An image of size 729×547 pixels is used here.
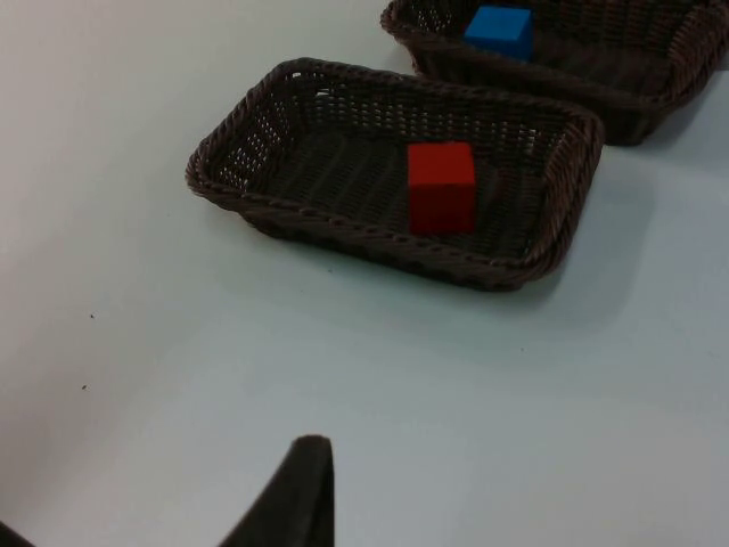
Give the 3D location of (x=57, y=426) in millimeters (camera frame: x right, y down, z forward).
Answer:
(-199, 87, 457)

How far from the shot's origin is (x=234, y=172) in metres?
0.564

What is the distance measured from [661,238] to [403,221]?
19.6cm

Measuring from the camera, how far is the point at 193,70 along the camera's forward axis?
2.436 feet

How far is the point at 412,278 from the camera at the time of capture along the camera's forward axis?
1.710 feet

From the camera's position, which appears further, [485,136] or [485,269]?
[485,136]

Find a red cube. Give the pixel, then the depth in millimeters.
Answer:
(441, 186), 502 millimeters

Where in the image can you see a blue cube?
[500, 26]

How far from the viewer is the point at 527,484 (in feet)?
1.336

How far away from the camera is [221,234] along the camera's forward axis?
570 millimetres

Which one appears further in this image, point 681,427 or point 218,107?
point 218,107

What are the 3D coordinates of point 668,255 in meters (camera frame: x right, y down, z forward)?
(0.226, -0.028, 0.519)

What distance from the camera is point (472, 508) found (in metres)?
0.400

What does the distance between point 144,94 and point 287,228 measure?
29.0cm

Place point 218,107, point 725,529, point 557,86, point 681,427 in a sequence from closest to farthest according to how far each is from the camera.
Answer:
point 725,529, point 681,427, point 557,86, point 218,107

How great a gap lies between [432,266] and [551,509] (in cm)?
17.3

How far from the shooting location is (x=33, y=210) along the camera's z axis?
60.5 cm

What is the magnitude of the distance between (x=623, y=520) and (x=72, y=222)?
1.566 ft

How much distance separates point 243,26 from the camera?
31.45 inches
